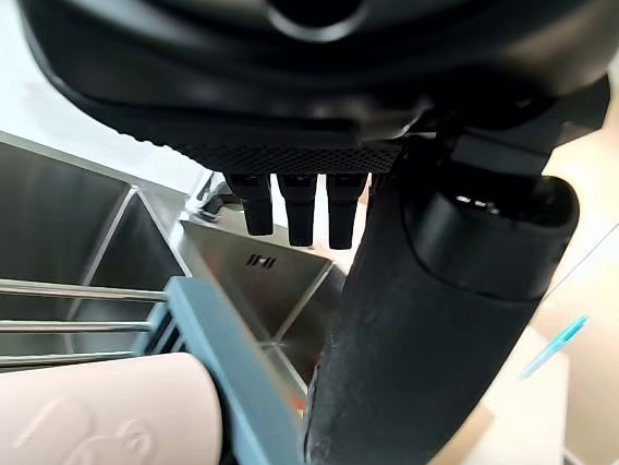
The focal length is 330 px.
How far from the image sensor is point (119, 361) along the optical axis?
0.570 feet

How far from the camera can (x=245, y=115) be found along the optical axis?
5.8cm

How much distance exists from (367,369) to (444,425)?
0.024 meters

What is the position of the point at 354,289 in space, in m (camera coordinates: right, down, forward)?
(0.011, 0.014, 0.081)

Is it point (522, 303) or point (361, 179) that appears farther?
point (361, 179)

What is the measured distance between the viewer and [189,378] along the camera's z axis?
18.5 centimetres

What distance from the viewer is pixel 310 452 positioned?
0.104 m

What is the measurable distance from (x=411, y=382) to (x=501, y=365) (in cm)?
2.0

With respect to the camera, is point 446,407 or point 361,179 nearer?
point 446,407

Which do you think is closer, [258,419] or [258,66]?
[258,66]

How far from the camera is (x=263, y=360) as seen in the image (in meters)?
0.229

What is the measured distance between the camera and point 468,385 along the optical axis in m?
0.073

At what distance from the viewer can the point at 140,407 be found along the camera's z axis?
0.163 metres

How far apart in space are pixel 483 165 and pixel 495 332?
0.113ft

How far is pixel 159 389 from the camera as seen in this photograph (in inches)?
6.82

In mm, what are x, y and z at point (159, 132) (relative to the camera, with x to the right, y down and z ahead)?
(-28, -19, 63)

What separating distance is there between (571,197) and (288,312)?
643 mm

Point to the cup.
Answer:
(74, 418)
